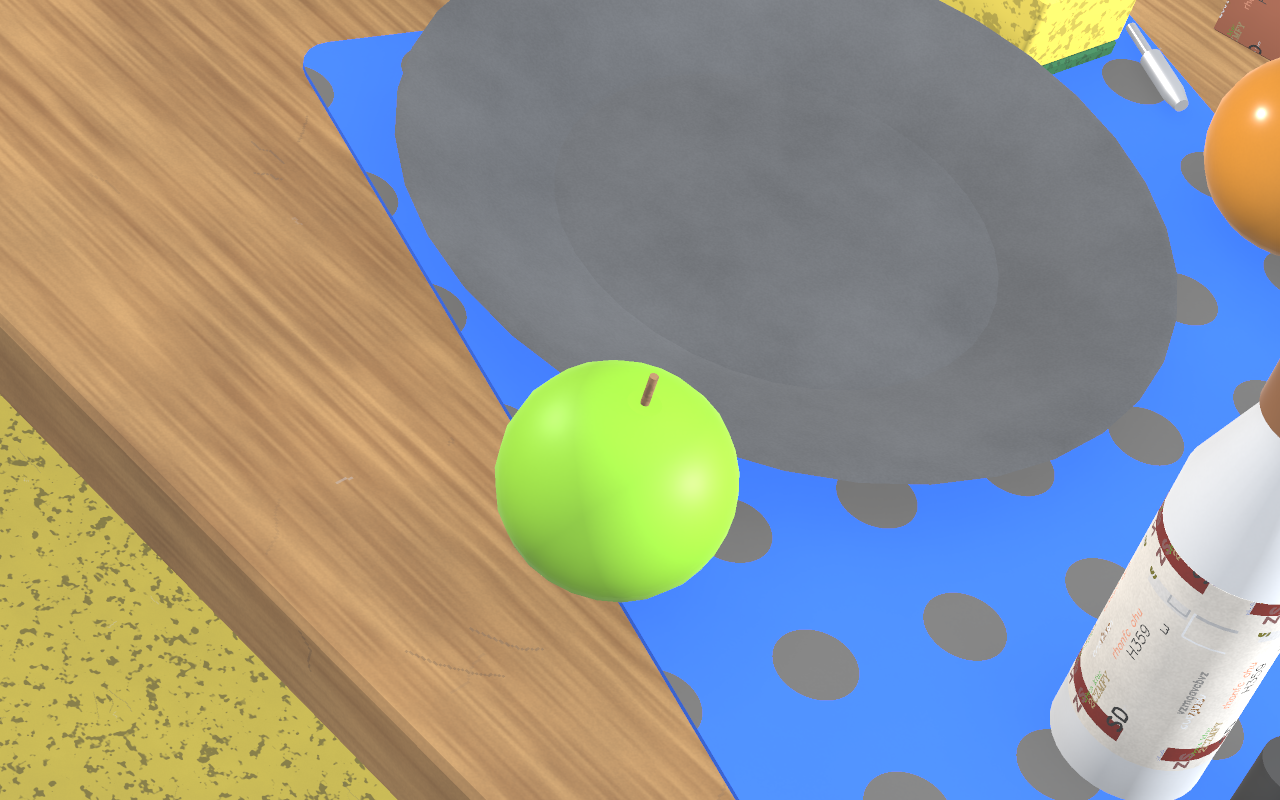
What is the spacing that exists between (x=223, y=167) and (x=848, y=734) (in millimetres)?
265

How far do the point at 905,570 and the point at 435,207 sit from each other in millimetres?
177

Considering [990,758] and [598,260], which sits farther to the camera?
[598,260]

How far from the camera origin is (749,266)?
899 mm

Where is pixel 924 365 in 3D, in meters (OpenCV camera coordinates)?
(0.088, -0.011, 0.887)

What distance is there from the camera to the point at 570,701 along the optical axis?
76.5 cm

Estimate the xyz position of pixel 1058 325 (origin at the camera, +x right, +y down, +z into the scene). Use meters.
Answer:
(0.132, -0.024, 0.906)

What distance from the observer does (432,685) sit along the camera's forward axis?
757 millimetres

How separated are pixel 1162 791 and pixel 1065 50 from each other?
1.060ft

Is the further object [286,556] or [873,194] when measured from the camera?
[873,194]

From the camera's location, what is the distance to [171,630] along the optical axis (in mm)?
1761

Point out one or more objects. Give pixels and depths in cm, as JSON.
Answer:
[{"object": "plug", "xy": [1159, 71], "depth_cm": 102.6}]

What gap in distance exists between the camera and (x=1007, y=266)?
0.930m

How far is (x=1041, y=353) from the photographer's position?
35.24 inches

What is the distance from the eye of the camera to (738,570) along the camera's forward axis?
81.2cm

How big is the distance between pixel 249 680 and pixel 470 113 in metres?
0.906

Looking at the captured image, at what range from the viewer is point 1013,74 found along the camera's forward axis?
0.981 metres

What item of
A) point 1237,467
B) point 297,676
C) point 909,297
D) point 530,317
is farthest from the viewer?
point 909,297
